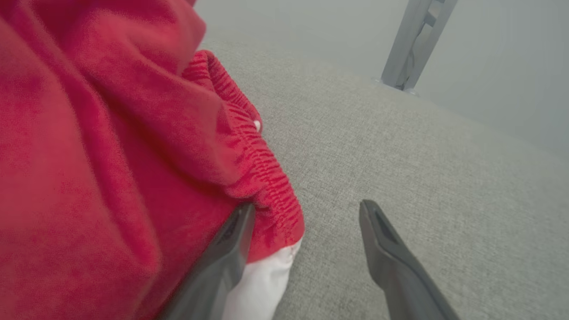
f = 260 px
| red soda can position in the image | not in frame |
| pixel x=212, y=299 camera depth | 6.7 cm |
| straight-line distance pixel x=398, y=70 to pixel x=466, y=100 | 14.3 cm |
